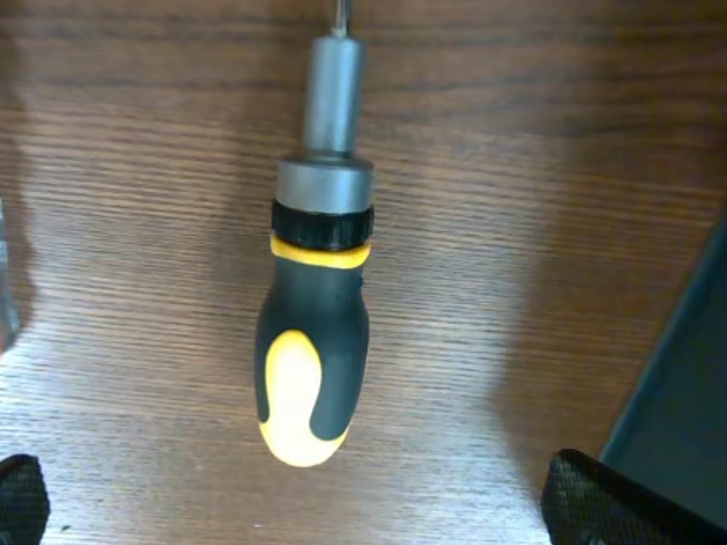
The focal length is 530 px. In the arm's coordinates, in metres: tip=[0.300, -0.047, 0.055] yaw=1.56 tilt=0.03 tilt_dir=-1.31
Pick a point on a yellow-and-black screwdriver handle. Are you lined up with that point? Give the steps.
Yellow-and-black screwdriver handle: at (314, 319)
Spot straight below the gripper: (300, 367)
Error right in the image ≈ 0.003 m
Error up in the image ≈ 0.012 m
Image right, in the arm's axes = (cos(yaw), sin(yaw)) = (cos(1.56), sin(1.56)) = (0.011, 1.000)
Image up, in the arm's axes = (-sin(yaw), cos(yaw)) = (-1.000, 0.011)
Move = error right · image right + error up · image up = 0.003 · (0.011, 1.000) + 0.012 · (-1.000, 0.011) = (-0.012, 0.003) m
Target = tip + move = (0.300, -0.047) + (-0.012, 0.003) = (0.288, -0.044) m
Length of the move = √((-0.012)² + 0.003²) = 0.012 m
Lined up (within 0.02 m)? 0.012 < 0.02, so yes
